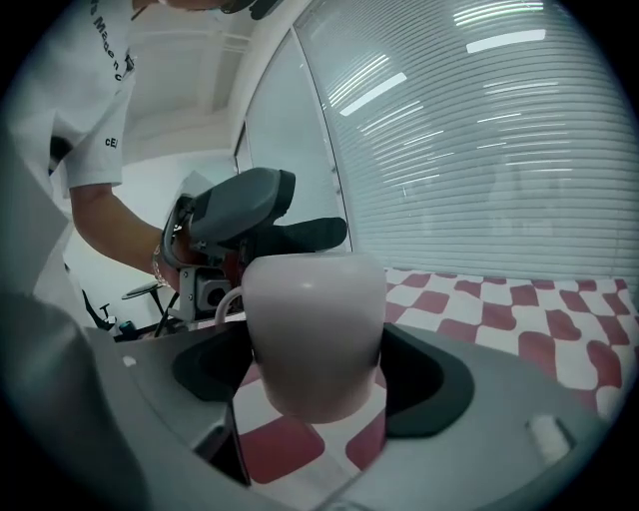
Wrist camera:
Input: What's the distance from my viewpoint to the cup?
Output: roughly 5.2 centimeters
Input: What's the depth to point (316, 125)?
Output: roughly 60.4 centimeters
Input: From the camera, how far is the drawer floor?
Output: not in this picture
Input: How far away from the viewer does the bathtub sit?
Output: not in view
